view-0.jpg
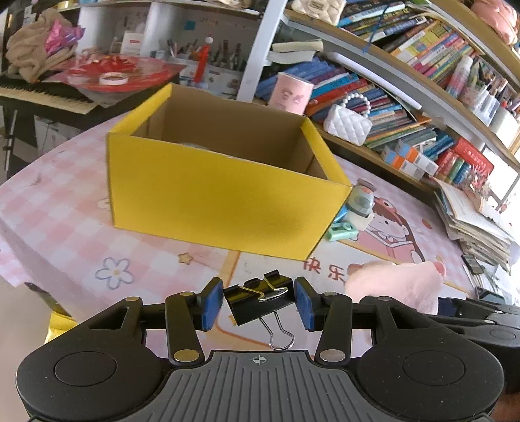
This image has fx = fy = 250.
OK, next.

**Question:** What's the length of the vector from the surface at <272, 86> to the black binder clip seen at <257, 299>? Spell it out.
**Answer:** Sixty-seven centimetres.

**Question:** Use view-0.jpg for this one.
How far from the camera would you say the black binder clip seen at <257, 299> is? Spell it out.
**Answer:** Fourteen centimetres.

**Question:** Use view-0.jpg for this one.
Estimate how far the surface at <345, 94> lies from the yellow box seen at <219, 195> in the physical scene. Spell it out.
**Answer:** Fifty-seven centimetres.

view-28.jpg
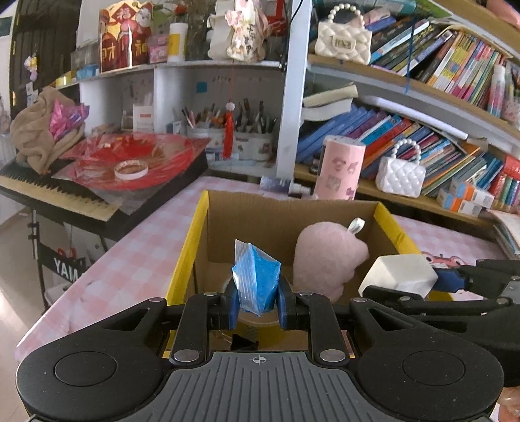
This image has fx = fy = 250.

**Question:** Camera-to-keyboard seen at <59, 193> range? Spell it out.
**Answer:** Forty-eight centimetres.

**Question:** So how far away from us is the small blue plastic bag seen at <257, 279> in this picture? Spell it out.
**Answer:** Twelve centimetres.

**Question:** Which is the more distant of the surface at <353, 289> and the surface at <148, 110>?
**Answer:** The surface at <148, 110>.

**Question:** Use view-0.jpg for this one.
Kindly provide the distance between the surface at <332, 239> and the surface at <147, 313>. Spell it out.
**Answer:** Thirty-one centimetres.

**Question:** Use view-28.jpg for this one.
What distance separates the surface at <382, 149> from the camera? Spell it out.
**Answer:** Fifty-six centimetres.

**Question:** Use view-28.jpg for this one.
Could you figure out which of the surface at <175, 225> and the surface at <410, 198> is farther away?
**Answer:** The surface at <410, 198>.

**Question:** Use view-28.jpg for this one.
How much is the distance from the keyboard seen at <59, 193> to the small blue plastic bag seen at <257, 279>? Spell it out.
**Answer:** Sixty-two centimetres.

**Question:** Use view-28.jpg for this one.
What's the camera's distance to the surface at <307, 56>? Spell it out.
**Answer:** Forty-seven centimetres.

